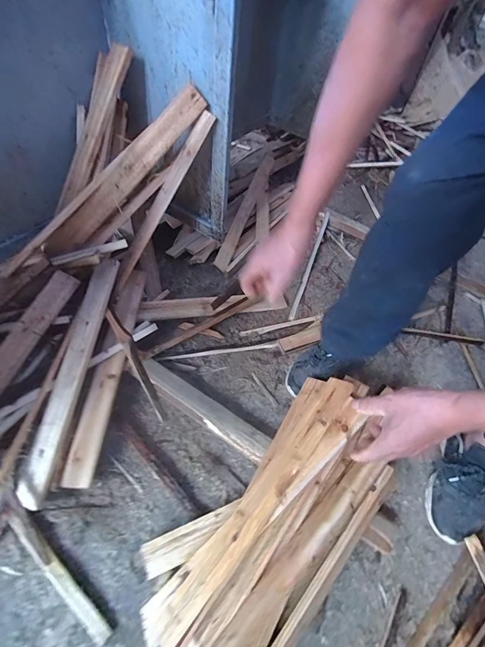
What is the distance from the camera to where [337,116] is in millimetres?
348

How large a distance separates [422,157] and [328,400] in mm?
440

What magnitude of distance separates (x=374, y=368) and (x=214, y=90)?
758 mm

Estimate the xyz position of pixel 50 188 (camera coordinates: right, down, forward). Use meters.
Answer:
(-0.459, -0.323, 0.760)

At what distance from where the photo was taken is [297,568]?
0.50 metres

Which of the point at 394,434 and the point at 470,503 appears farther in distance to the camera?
the point at 470,503

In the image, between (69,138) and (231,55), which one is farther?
(69,138)

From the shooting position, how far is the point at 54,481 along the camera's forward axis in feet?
2.01

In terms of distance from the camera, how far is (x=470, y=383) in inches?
33.95

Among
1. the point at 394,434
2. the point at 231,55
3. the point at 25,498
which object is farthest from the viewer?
the point at 25,498

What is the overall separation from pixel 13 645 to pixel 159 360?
1.698 feet

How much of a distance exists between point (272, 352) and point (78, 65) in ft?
2.57

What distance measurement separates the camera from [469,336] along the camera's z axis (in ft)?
3.16

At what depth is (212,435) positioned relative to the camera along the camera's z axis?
739 mm

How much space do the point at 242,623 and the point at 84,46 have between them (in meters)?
1.07

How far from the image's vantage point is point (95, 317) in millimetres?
688

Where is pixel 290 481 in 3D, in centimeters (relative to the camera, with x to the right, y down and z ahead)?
(8.3, 27.2, 57.2)

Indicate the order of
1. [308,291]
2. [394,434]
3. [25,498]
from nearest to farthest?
[394,434] → [25,498] → [308,291]

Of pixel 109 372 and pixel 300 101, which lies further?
pixel 300 101

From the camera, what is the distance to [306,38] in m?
1.10

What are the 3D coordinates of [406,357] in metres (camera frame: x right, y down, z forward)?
(0.453, 0.093, 0.904)

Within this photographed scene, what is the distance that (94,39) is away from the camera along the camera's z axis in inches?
25.88

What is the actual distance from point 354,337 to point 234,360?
30.8 centimetres
